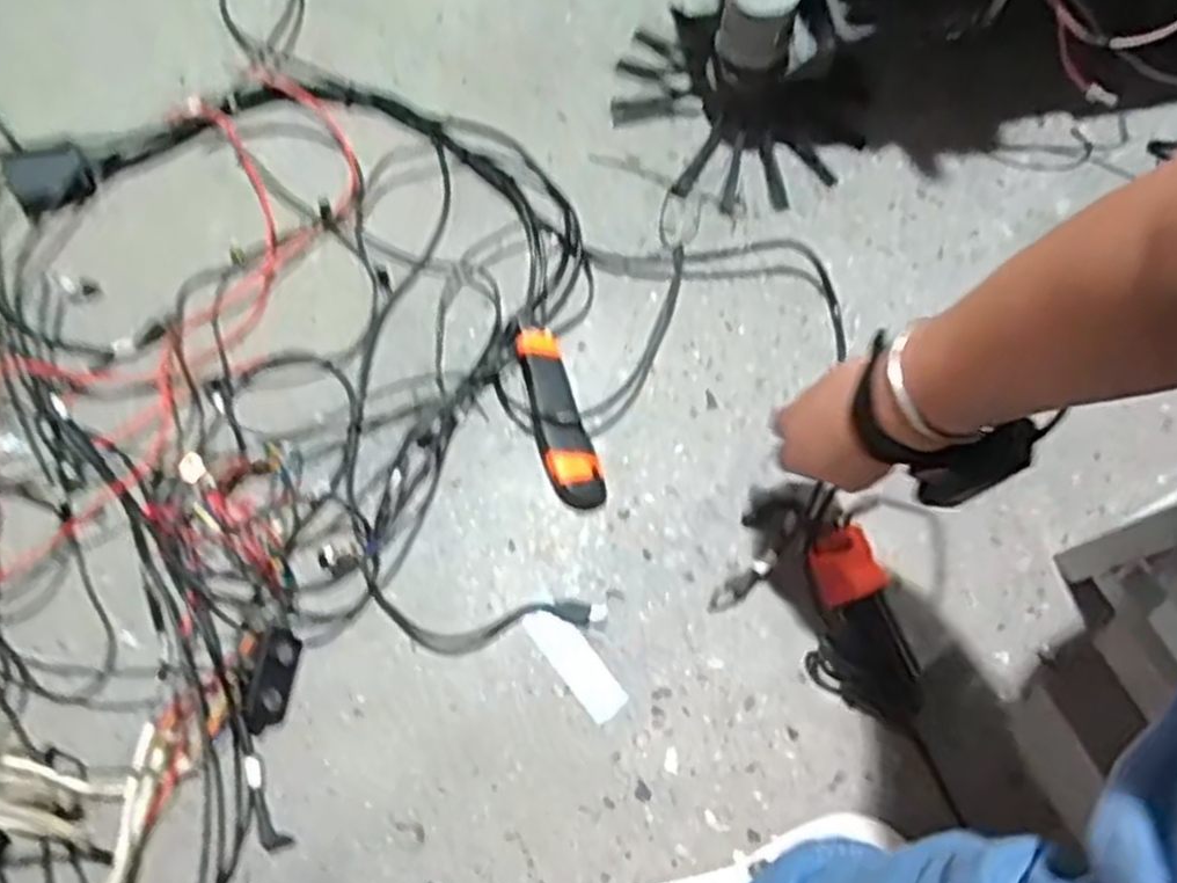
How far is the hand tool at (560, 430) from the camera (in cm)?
73.1
